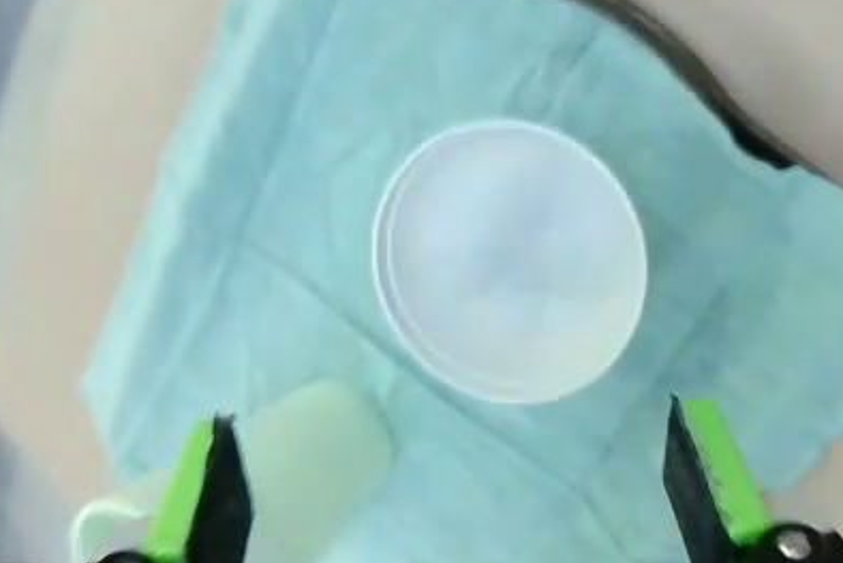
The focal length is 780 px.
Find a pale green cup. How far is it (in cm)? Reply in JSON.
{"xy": [300, 484], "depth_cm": 31.5}
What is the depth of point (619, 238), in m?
0.330
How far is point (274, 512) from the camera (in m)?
0.292
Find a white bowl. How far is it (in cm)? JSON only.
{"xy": [508, 262], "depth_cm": 35.1}
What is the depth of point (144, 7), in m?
0.405
